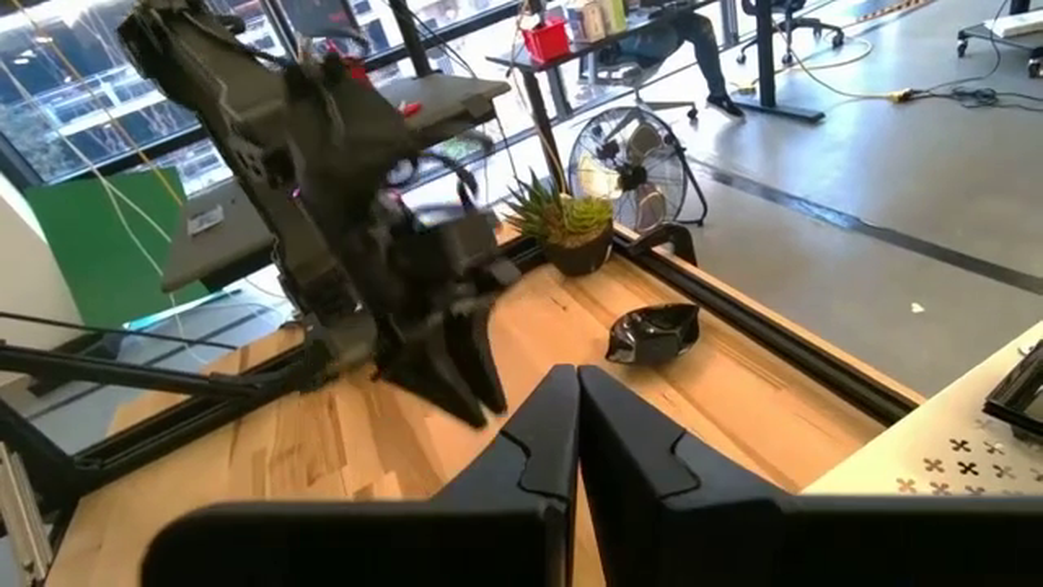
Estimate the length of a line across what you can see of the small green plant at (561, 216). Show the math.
True size ~ 12.2 cm
Endpoints: (513, 198), (601, 231)
Apparent size = sqrt((601 - 513)**2 + (231 - 198)**2) = 94 px
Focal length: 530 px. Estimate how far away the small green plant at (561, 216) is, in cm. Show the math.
Distance = focal length * true size / apparent size = 530 * 12.2 / 94 = 68.8 cm
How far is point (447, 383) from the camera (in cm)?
33.8
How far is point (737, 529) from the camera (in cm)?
4.1
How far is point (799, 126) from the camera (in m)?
2.88
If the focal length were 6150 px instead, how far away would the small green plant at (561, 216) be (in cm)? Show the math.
Distance = focal length * true size / apparent size = 6150 * 12.2 / 94 = 798.2 cm
